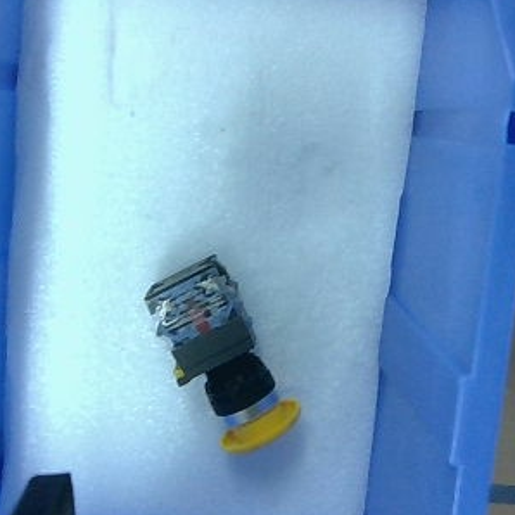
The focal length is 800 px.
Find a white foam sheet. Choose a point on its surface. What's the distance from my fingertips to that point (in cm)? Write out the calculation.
Where the fingertips would meet: at (312, 491), depth ≈ 16.0 cm
White foam sheet: at (220, 109), depth ≈ 34.8 cm
Ahead = object depth - fingertip depth = 34.8 - 16.0 = 18.8 cm
Right of the fingertips ≈ -2.5 cm
Down from the fingertips ≈ -9.8 cm
Straight-line distance = sqrt(ahead^2 + right^2 + down^2) = sqrt(18.8^2 + (-2.5)^2 + (-9.8)^2) = 21.3 cm
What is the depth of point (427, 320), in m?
0.300
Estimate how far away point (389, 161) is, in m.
0.352
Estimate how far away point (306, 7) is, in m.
0.345
